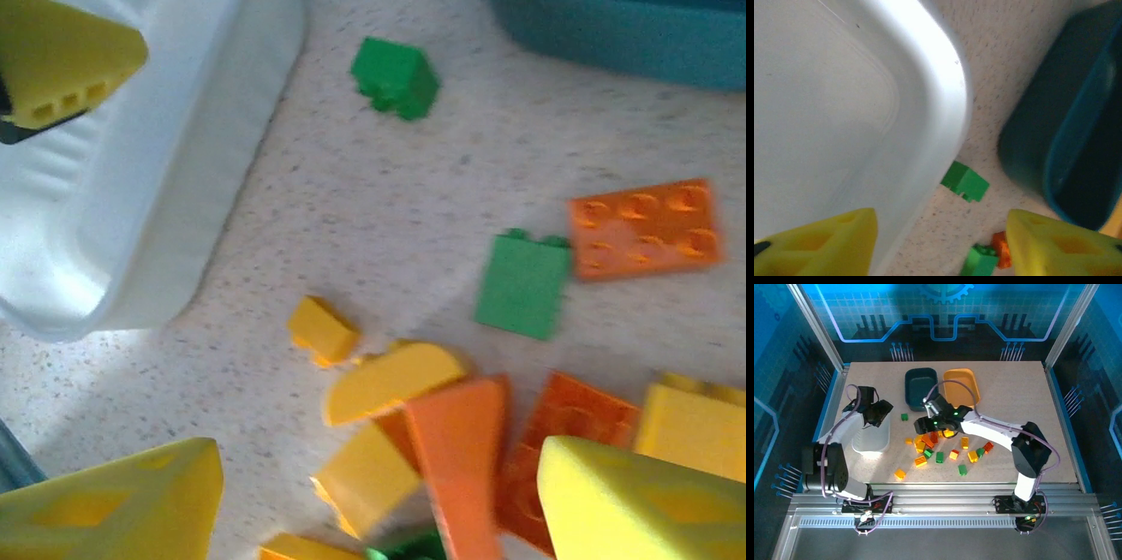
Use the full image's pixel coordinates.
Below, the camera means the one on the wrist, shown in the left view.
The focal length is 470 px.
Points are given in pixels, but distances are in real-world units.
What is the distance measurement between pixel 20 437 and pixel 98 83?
0.264 meters

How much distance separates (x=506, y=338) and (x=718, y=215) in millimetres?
94

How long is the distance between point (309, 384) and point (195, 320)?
0.085 m

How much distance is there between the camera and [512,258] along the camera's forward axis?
19.5cm

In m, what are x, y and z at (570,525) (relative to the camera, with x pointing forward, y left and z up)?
(0.079, -0.034, -0.042)

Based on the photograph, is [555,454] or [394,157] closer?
[555,454]

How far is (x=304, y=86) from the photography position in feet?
0.876

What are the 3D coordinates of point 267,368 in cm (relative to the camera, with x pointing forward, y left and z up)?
(25.2, 5.7, -4.7)

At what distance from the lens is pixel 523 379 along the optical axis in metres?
0.201

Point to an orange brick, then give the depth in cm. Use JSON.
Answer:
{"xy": [461, 467], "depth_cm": 17.5}

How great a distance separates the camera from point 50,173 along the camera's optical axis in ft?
1.052

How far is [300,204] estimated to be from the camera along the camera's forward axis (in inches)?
10.12

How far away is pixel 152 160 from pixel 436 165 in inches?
7.63

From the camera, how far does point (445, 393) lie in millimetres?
182

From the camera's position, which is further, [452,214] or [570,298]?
[452,214]

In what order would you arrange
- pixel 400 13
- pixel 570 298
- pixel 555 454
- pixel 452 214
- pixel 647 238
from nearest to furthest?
pixel 555 454 → pixel 647 238 → pixel 570 298 → pixel 452 214 → pixel 400 13

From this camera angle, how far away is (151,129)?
0.311 meters

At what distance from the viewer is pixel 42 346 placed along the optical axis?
32.5cm
